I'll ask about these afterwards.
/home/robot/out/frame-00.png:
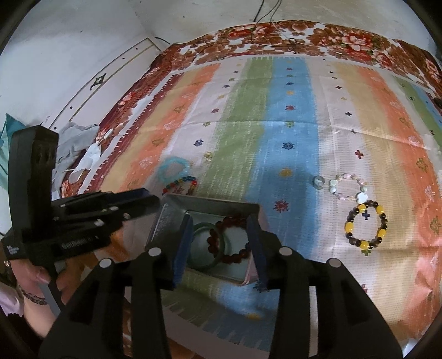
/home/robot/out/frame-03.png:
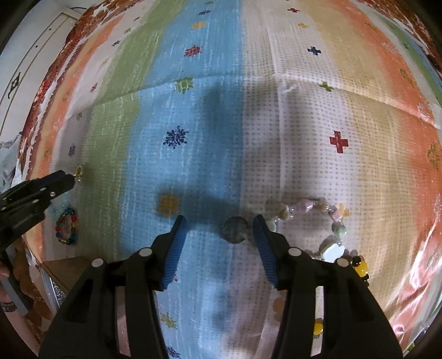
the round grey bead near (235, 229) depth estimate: 4.9 inches
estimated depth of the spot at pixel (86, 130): 7.2 inches
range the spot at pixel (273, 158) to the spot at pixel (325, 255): 3.5 inches
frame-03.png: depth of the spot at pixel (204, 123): 5.7 inches
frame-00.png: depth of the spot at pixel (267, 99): 15.3 inches
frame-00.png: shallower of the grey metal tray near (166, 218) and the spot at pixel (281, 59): the grey metal tray near (166, 218)
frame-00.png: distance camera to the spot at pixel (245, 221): 9.9 inches
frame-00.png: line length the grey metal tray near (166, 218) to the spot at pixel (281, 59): 25.8 inches
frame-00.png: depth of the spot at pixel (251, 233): 4.1 inches
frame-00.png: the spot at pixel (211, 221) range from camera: 10.5 inches
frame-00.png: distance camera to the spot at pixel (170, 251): 3.1 inches
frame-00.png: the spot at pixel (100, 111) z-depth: 30.0 inches
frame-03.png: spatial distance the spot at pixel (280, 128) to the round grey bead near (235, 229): 3.5 inches
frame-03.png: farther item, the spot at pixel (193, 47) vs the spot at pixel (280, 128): the spot at pixel (193, 47)
